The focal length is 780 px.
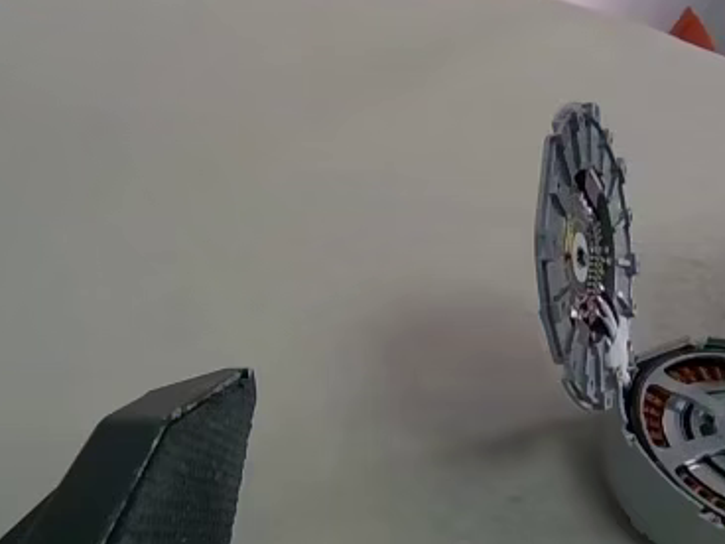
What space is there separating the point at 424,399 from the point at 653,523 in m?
0.09

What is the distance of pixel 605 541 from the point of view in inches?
8.81

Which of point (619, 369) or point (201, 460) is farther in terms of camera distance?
point (619, 369)

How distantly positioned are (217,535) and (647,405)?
0.603 feet

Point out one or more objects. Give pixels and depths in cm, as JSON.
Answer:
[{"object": "lid", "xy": [584, 286], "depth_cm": 21.8}]

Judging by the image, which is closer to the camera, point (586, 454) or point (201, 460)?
point (201, 460)

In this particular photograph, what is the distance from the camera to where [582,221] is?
0.714ft

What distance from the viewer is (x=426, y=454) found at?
0.24 m

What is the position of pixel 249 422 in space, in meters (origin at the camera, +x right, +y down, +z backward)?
(-0.014, 0.020, -0.102)

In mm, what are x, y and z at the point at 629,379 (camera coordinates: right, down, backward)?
(85, 34, -239)

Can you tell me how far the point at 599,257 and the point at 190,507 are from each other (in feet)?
0.59

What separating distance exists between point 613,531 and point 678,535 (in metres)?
0.02

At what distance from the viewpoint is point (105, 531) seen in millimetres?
64

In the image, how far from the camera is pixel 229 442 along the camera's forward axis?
3.72 inches

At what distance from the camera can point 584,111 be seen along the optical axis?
0.693 feet

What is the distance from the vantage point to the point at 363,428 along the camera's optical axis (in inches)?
9.90

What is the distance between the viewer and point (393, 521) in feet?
0.73
